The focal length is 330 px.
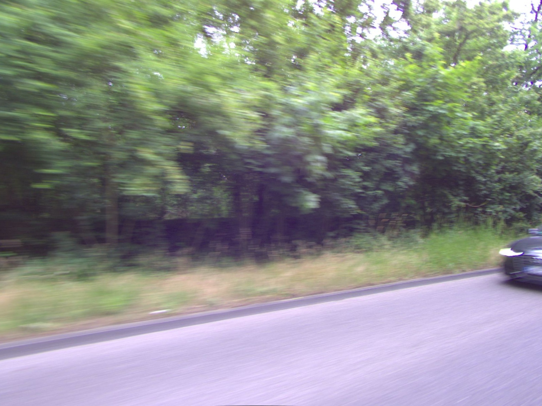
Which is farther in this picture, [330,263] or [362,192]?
[362,192]

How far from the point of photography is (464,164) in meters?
11.3

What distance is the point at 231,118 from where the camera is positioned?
230 inches

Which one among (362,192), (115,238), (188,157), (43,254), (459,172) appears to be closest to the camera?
(43,254)

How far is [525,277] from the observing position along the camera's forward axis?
744cm

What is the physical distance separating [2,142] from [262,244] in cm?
549

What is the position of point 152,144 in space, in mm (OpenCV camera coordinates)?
(-1726, -821, 4783)

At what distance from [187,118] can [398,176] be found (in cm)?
608

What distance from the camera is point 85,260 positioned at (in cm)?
536

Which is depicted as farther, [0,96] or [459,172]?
[459,172]

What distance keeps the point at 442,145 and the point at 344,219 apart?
11.7 ft

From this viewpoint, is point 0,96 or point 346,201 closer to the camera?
point 0,96

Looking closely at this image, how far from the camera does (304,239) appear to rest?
338 inches

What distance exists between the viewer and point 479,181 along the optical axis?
11.5 metres

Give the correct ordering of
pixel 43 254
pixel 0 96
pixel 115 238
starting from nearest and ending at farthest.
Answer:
pixel 0 96
pixel 43 254
pixel 115 238

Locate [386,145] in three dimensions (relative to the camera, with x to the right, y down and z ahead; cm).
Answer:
(328, -156, 966)

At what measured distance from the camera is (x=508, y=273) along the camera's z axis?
7.82 metres

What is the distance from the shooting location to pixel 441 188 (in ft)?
36.0

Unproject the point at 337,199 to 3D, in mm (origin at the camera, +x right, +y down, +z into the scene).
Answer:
(1545, -83, 7909)

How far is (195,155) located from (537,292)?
7.07 metres

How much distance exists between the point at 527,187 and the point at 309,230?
9599 mm

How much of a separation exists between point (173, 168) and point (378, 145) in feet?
18.8

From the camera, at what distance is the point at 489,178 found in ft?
38.2
